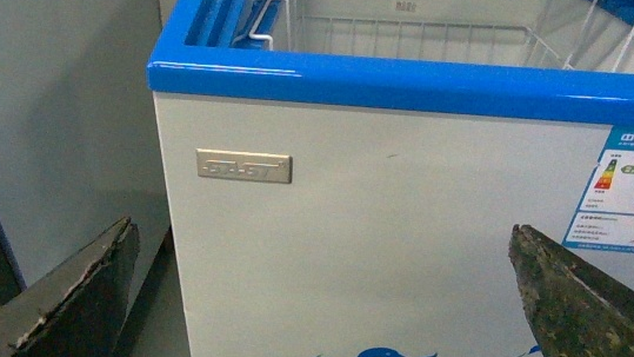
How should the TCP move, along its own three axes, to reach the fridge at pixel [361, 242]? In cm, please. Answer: right by 5.6 centimetres / down by 19.2 centimetres / forward by 21.0 centimetres
